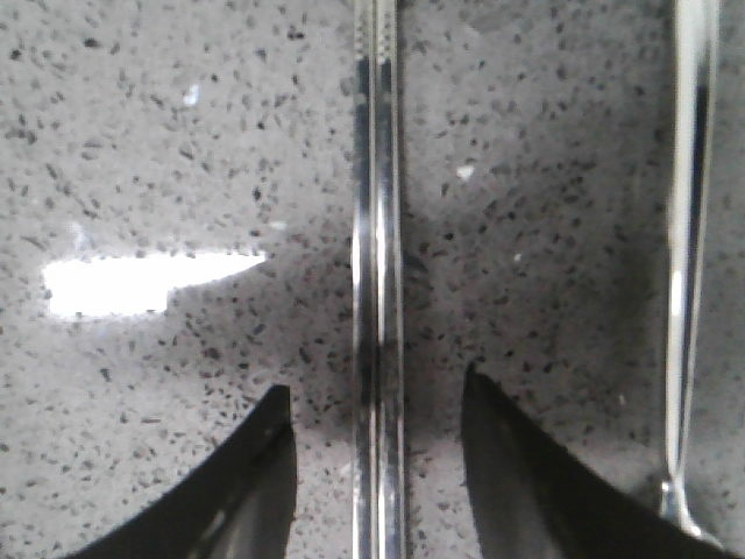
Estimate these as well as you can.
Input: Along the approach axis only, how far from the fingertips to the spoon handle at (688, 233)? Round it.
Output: ~0.02 m
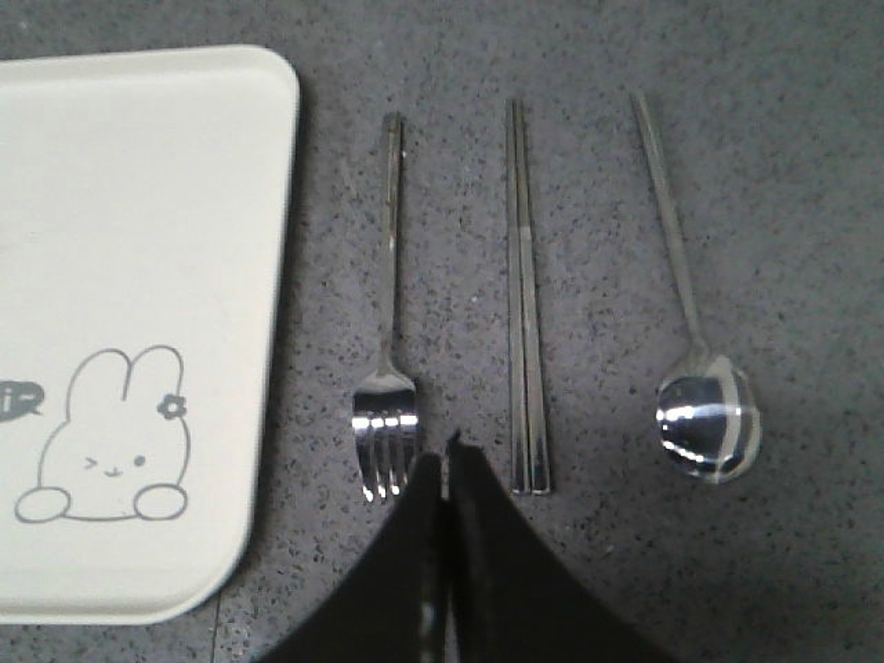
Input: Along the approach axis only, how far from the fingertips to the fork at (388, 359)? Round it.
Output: ~0.15 m
